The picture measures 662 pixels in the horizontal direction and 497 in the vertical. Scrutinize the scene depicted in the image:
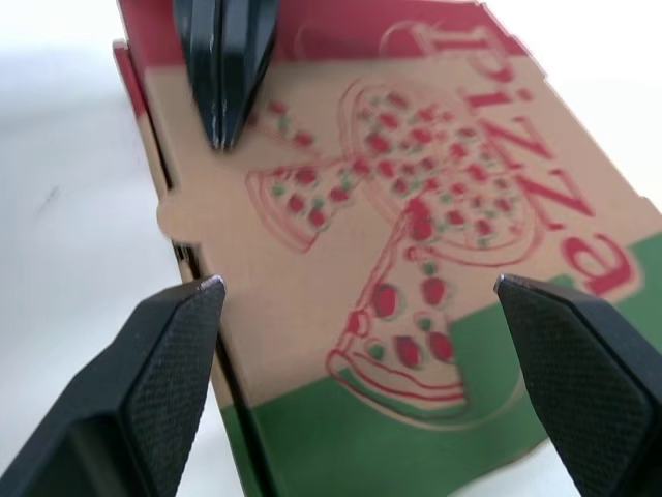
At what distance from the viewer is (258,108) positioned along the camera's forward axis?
0.501 feet

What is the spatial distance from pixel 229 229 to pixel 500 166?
125mm

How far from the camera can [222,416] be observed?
0.361ft

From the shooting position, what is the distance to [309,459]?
107 millimetres

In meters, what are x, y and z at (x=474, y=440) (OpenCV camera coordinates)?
(0.043, 0.058, 0.123)

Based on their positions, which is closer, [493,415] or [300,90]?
[493,415]

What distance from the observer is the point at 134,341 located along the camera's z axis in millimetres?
65

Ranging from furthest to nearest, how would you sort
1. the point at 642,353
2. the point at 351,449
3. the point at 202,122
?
the point at 202,122
the point at 351,449
the point at 642,353

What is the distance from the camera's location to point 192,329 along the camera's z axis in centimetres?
7.9

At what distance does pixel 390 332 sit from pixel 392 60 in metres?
0.131

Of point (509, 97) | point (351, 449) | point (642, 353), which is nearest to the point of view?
point (642, 353)

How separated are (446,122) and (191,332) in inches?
5.95

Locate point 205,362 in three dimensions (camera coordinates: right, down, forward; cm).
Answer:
(-2.8, 2.5, 8.8)

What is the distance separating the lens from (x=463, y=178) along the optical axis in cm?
17.1

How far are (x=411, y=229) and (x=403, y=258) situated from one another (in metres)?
0.013

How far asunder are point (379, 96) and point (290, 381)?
0.126 metres

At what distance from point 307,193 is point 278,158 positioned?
1.7 centimetres

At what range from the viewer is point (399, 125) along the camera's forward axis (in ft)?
0.569

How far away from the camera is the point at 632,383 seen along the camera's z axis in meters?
0.059

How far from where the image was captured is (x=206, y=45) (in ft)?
0.423

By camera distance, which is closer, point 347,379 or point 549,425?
point 549,425

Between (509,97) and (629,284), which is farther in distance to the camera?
(509,97)

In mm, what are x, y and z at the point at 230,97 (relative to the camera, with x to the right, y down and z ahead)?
(-33, -50, 132)
